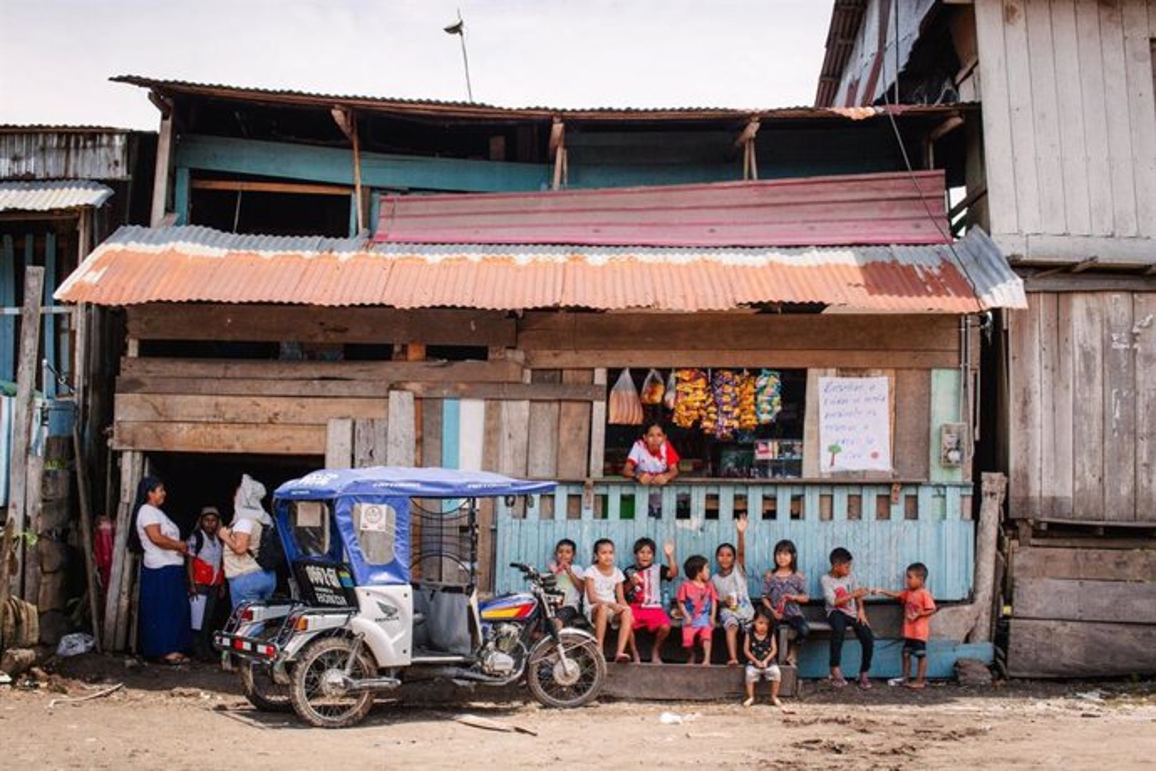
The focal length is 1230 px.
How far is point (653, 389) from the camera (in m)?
11.52
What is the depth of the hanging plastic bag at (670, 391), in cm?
1150.0
